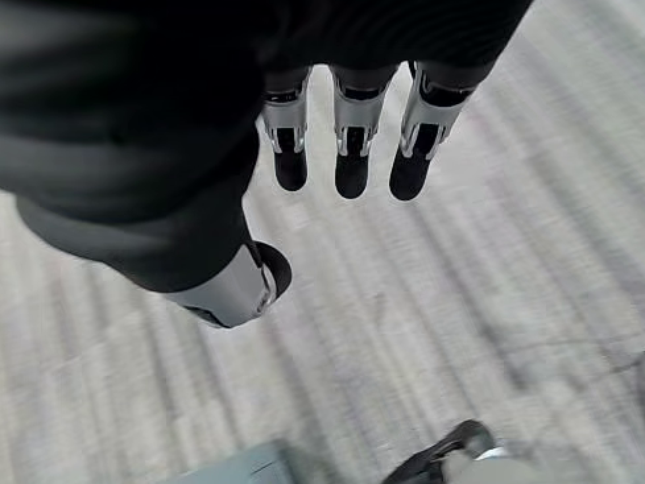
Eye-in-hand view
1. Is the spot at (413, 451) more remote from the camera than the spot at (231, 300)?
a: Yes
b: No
a
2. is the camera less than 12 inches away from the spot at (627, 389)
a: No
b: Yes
a
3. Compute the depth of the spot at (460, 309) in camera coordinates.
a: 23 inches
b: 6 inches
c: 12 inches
a
